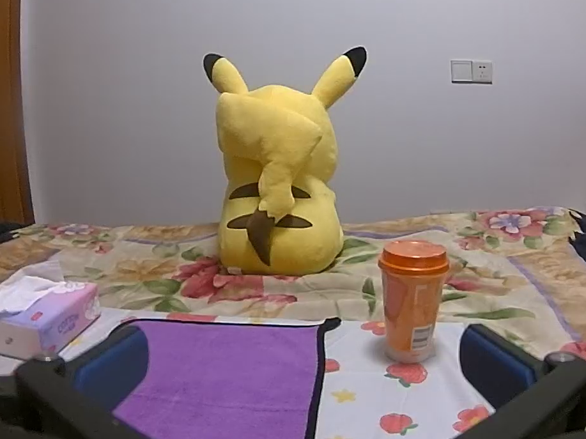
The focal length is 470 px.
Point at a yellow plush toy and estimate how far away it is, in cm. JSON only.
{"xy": [277, 143], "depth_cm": 80.6}
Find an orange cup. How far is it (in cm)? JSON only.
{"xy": [416, 267], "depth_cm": 50.2}
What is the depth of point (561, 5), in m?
1.603
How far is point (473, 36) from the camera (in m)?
1.685
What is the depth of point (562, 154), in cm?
175.7
